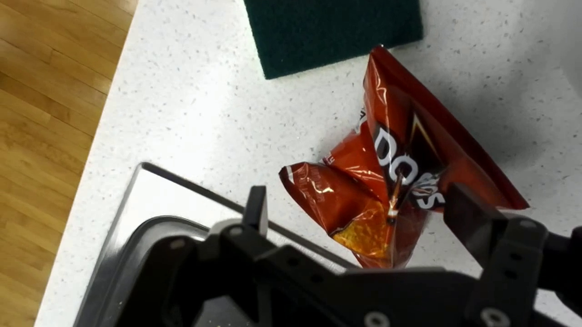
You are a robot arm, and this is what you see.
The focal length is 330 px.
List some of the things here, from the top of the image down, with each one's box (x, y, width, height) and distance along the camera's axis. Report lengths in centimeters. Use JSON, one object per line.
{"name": "dark green scouring pad", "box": [244, 0, 178, 79], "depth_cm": 22.5}
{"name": "red Doritos chip bag", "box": [280, 46, 248, 222], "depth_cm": 21.7}
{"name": "stainless steel sink", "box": [75, 163, 281, 164], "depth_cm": 29.3}

